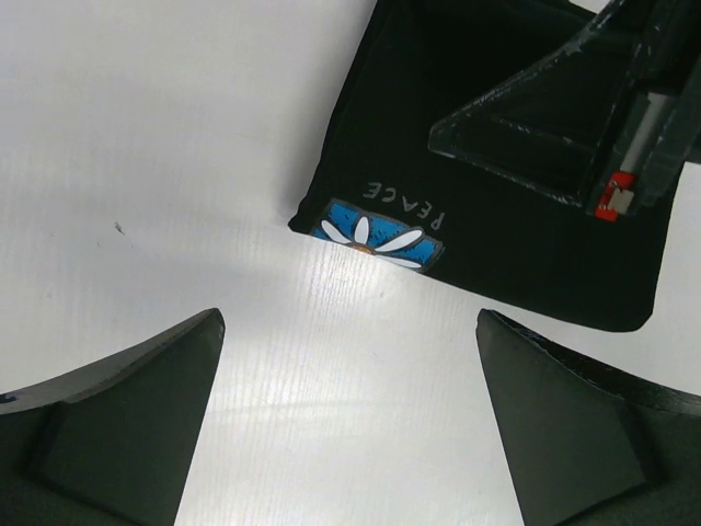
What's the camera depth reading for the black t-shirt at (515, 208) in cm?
Approximately 26.1 cm.

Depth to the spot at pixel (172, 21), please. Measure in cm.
Approximately 22.7 cm.

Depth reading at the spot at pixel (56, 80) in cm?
Approximately 21.6 cm.

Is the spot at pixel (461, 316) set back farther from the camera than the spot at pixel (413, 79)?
Yep.

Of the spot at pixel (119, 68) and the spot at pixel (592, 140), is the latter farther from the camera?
Nope.

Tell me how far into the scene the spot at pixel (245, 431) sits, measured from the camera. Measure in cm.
Approximately 27.2 cm.

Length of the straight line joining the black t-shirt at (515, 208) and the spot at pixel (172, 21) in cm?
Approximately 22.0 cm.

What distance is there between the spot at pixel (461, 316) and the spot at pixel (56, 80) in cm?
Approximately 27.8 cm.

